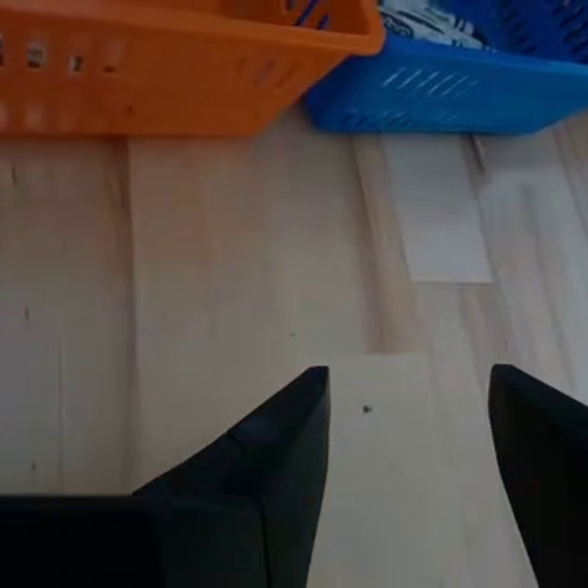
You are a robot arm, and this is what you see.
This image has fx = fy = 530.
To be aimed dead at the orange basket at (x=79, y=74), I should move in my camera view up.
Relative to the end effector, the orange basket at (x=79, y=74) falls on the left.
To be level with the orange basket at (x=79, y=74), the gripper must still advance 1.2 inches.
